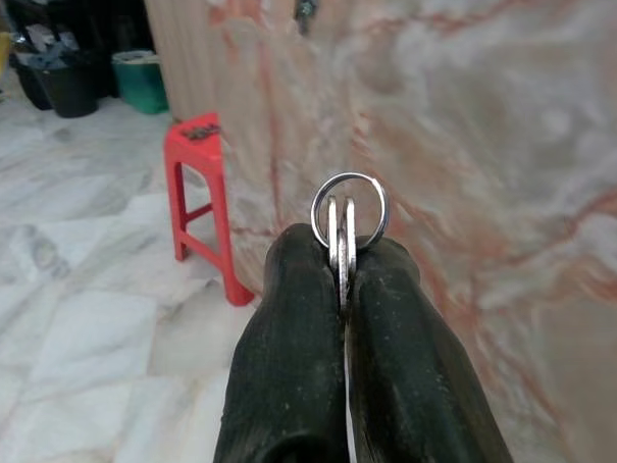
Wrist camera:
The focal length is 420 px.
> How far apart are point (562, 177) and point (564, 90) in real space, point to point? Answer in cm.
roughly 7.7 cm
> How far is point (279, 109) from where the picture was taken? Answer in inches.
roughly 22.5 in
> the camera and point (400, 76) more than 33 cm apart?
yes
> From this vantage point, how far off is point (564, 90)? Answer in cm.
roughly 33.4 cm
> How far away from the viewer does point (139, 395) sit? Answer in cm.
roughly 90.5 cm
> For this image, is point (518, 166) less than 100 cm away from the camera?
yes
